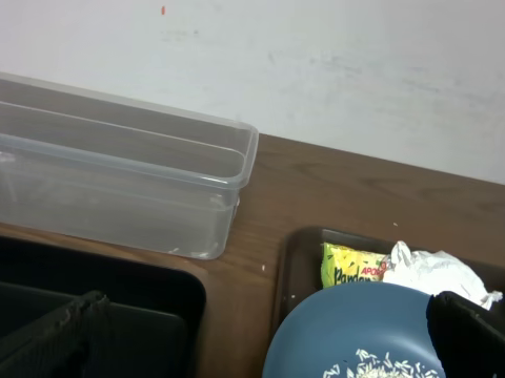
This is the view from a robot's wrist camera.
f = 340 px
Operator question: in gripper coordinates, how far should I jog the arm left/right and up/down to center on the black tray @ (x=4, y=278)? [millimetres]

Go 208 mm left and 108 mm down.

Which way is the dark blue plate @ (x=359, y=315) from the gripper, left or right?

Right.

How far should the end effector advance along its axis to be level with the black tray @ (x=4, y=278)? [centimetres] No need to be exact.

Close to 14 cm.

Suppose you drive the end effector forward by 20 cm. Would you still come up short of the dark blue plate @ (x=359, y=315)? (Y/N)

N

